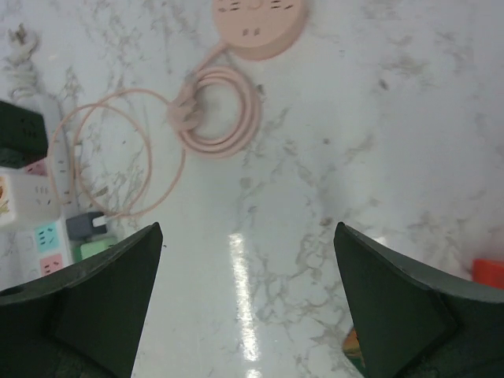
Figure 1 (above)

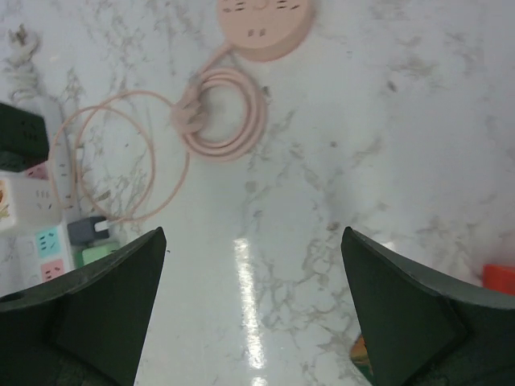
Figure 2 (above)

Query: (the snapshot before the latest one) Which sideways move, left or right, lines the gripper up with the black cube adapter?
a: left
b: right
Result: a
